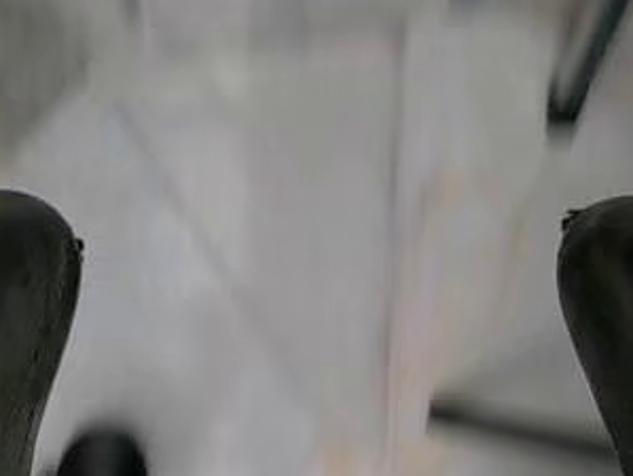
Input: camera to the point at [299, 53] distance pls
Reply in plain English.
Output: Roughly 64.3 cm.
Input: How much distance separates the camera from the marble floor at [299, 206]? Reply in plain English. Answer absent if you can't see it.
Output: 63.6 cm, roughly.
